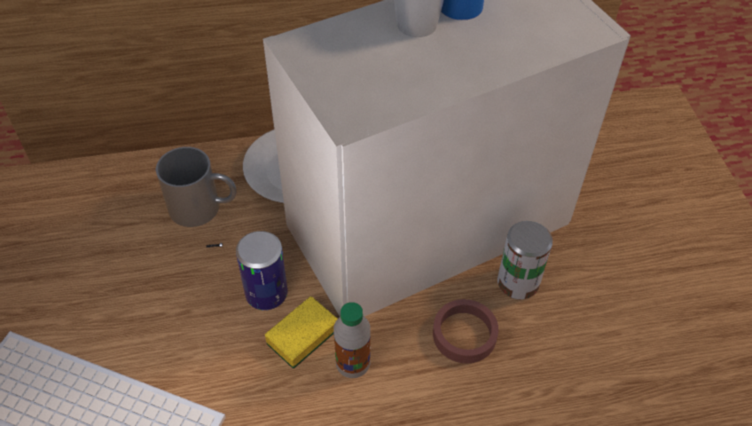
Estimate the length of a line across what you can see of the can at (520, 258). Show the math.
Real span ≈ 6.3 cm
Edge pixels: (503, 253), (545, 266)
Span in the image = √((545 − 503)² + (266 − 253)²) = 44 px
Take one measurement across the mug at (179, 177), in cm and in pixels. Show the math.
Real span ≈ 12.6 cm
Edge pixels: (160, 158), (216, 214)
Span in the image = √((216 − 160)² + (214 − 158)²) = 79 px
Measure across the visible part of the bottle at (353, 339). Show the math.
Real span ≈ 4.8 cm
Edge pixels: (334, 339), (370, 339)
Span in the image = 370 − 334 = 36 px
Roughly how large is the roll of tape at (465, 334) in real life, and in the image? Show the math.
Real span ≈ 9.9 cm
Edge pixels: (465, 299), (465, 363)
Span in the image = 363 − 299 = 64 px
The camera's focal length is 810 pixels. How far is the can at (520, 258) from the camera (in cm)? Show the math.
Depth = focal length × real span ÷ span in the image = 810 × 6.3 ÷ 44 = 116.0 cm
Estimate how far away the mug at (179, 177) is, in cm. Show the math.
Depth = focal length × real span ÷ span in the image = 810 × 12.6 ÷ 79 = 129.2 cm
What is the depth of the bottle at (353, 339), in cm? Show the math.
Depth = focal length × real span ÷ span in the image = 810 × 4.8 ÷ 36 = 108.0 cm
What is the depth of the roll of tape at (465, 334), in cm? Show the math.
Depth = focal length × real span ÷ span in the image = 810 × 9.9 ÷ 64 = 125.3 cm
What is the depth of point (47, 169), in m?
1.409
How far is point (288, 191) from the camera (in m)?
1.228
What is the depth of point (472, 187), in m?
1.115
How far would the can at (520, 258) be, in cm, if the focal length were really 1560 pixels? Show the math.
Depth = focal length × real span ÷ span in the image = 1560 × 6.3 ÷ 44 = 223.4 cm
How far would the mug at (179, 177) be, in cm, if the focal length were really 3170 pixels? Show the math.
Depth = focal length × real span ÷ span in the image = 3170 × 12.6 ÷ 79 = 505.6 cm
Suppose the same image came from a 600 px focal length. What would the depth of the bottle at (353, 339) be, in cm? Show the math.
Depth = focal length × real span ÷ span in the image = 600 × 4.8 ÷ 36 = 80.0 cm
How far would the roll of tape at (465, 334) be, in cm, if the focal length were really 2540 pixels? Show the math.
Depth = focal length × real span ÷ span in the image = 2540 × 9.9 ÷ 64 = 392.9 cm
